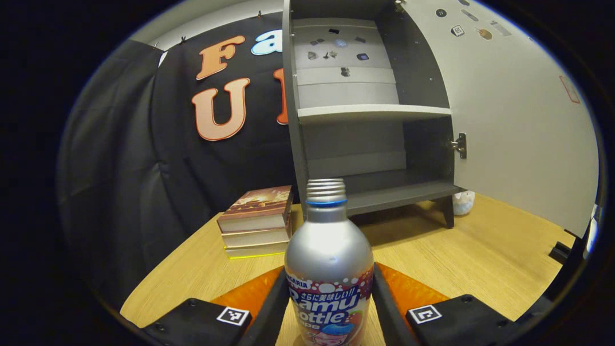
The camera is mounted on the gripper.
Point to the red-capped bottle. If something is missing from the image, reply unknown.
unknown
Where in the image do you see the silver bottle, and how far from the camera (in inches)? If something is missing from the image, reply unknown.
x=328, y=263, 4 inches
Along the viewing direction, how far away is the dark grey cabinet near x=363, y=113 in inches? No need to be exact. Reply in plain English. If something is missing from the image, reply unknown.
The depth is 13 inches.
